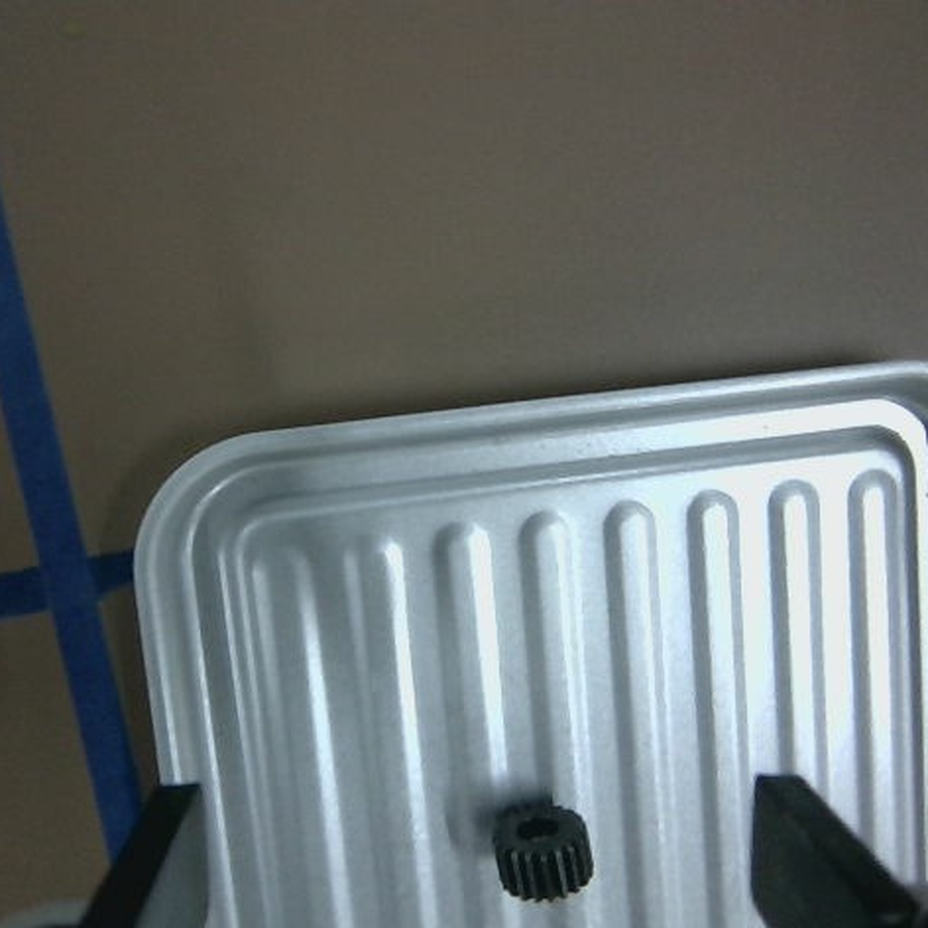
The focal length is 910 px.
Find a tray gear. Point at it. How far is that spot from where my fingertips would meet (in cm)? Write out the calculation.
Where the fingertips would meet: at (474, 807), depth ≈ 16.0 cm
Tray gear: at (541, 848), depth ≈ 19.7 cm
Forward = object depth − fingertip depth = 19.7 − 16.0 = 3.7 cm
Right of the fingertips ≈ 1.7 cm
Down from the fingertips ≈ 2.3 cm
Total distance = √(forward² + right² + down²) = √(3.7² + 1.7² + 2.3²) = 4.7 cm
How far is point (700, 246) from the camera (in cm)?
20.7
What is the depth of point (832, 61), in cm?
20.6
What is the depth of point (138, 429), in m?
0.195
